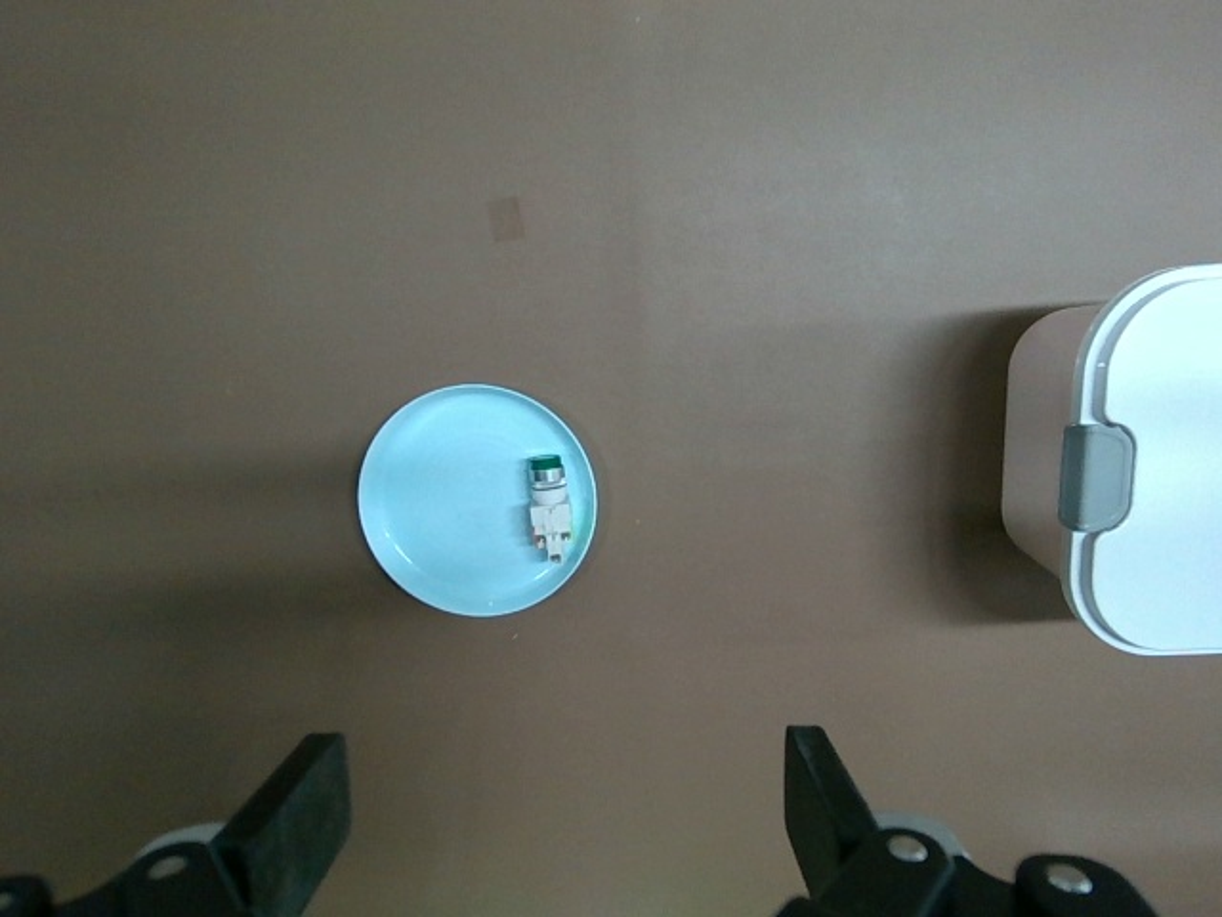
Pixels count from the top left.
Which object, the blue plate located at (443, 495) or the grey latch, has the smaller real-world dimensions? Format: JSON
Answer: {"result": "grey latch"}
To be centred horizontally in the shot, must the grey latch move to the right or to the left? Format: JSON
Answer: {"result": "left"}
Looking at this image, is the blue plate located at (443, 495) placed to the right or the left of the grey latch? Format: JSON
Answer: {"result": "left"}
